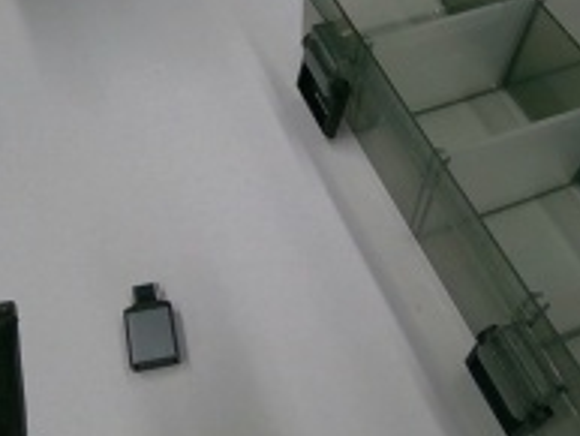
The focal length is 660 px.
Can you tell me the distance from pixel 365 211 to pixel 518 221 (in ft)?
0.169

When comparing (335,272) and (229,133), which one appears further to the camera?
(229,133)

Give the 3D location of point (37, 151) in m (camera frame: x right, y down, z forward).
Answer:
(-0.091, -0.023, 0.235)

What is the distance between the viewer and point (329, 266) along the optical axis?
21.3cm

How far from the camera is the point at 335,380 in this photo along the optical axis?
7.51 inches

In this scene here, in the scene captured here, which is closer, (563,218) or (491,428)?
(491,428)

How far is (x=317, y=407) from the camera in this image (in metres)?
0.186

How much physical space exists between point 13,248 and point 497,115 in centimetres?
17.8

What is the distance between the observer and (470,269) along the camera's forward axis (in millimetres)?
181

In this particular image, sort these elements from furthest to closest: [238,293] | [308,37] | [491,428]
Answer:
[308,37]
[238,293]
[491,428]

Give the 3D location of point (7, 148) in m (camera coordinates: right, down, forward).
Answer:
(-0.102, -0.025, 0.235)

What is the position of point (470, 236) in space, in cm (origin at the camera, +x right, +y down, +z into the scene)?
(4.8, 0.5, 17.6)

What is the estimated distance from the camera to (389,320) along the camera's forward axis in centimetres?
20.2

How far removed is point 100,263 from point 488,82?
15.5 cm

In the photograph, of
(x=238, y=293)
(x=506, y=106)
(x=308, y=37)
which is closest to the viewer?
(x=238, y=293)

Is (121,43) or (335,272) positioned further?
(121,43)

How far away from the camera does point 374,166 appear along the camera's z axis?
0.763 ft

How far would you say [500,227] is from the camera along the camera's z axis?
22.1 cm

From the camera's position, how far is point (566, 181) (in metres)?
0.227

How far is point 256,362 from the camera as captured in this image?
193mm

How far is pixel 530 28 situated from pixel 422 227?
8.2cm

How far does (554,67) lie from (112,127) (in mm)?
155
